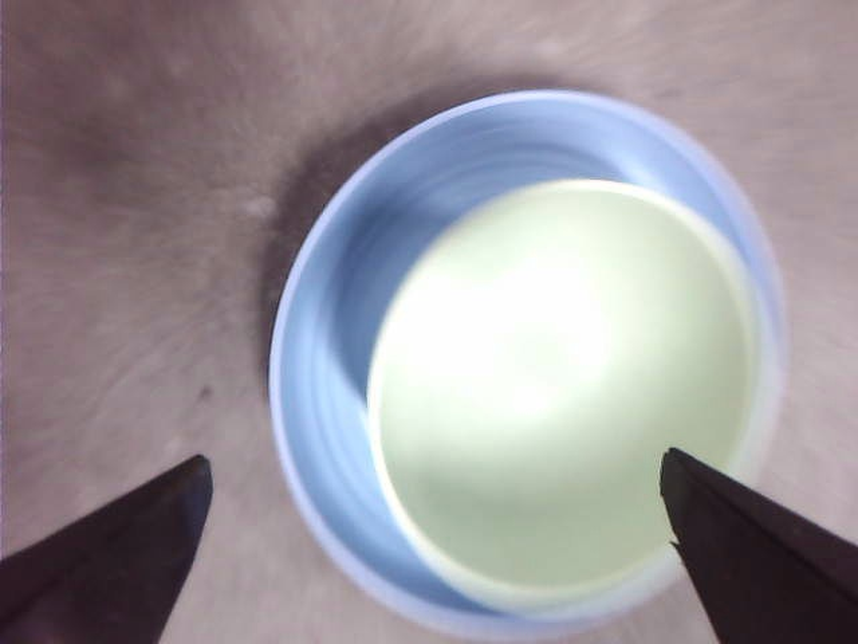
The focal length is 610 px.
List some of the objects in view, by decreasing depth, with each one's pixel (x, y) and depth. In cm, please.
light green cup: [532, 374], 24.5 cm
blue bowl: [341, 283], 21.8 cm

